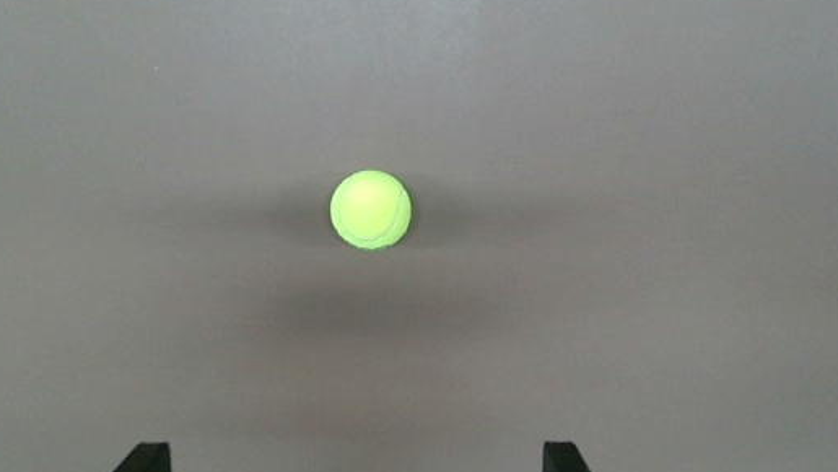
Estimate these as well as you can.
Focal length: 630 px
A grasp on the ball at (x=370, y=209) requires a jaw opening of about 0.061 m.
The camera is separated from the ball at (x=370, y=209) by 0.471 m.
